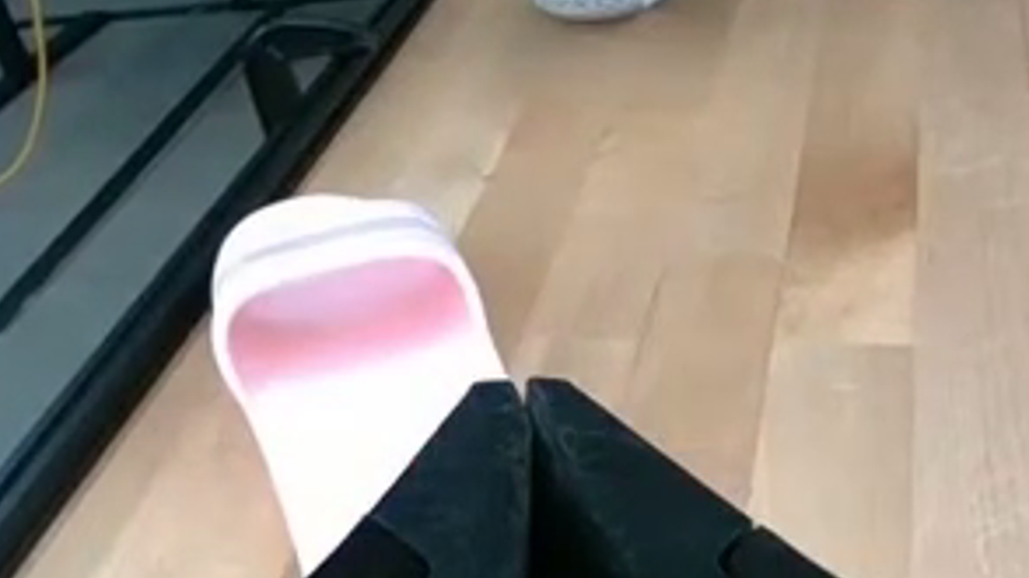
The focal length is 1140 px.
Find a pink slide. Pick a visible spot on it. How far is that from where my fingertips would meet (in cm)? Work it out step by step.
Where the fingertips would meet: pixel (525, 430), depth ≈ 11.0 cm
Pink slide: pixel (351, 324), depth ≈ 43.0 cm
Forward = object depth − fingertip depth = 43.0 − 11.0 = 32.0 cm
Right of the fingertips ≈ -3.6 cm
Down from the fingertips ≈ 1.6 cm
Total distance = √(forward² + right² + down²) = √(32.0² + (-3.6)² + 1.6²) = 32.2 cm
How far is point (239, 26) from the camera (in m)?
3.182
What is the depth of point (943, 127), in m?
0.494
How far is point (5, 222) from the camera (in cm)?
255.1
